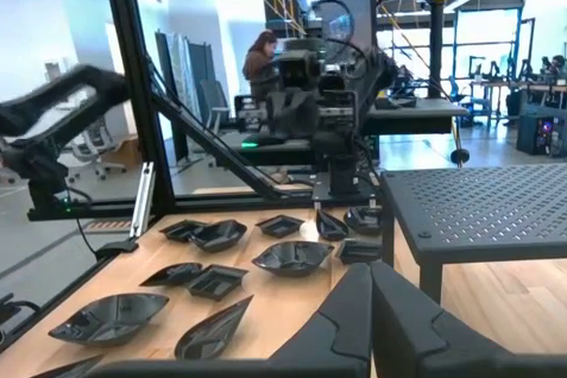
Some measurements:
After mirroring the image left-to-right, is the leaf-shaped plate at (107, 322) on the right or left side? right
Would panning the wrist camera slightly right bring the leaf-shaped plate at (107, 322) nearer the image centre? no
